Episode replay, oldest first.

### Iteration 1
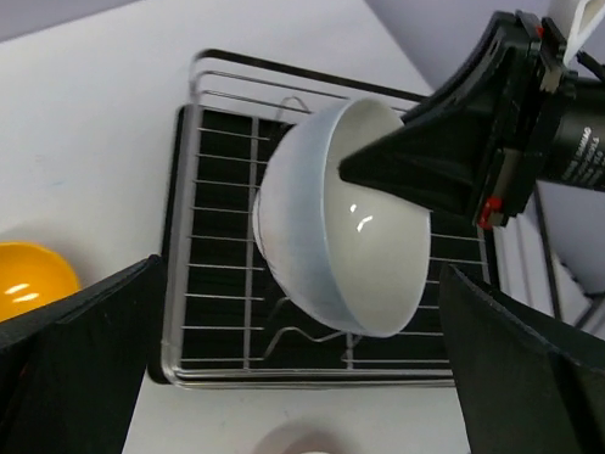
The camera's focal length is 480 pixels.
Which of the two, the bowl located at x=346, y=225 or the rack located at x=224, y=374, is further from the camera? the rack

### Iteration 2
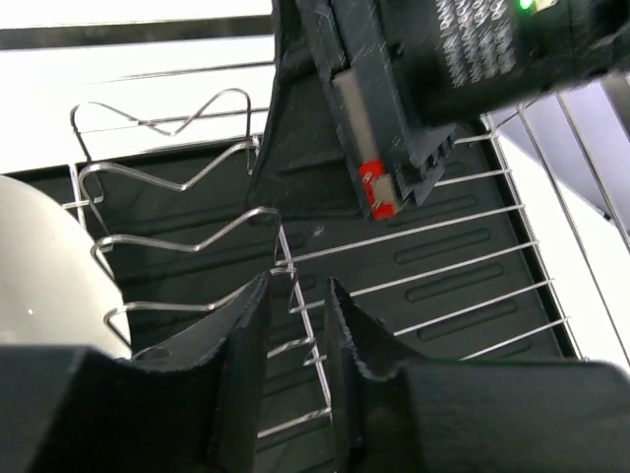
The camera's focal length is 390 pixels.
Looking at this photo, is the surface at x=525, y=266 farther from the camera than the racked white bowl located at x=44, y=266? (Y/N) Y
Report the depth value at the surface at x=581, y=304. 31.9 cm
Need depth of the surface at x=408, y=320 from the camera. 28.0 cm
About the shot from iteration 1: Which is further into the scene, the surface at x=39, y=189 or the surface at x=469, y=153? the surface at x=39, y=189
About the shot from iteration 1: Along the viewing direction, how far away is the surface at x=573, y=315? 69.1 cm
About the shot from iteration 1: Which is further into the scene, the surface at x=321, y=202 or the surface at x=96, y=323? the surface at x=321, y=202
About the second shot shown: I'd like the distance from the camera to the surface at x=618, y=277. 36.0 cm
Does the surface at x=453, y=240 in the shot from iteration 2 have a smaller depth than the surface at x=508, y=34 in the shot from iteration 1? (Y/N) N
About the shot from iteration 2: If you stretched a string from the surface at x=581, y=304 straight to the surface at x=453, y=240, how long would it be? 12.6 cm
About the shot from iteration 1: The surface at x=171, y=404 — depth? 48.0 cm
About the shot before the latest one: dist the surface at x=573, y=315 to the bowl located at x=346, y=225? 56.6 cm
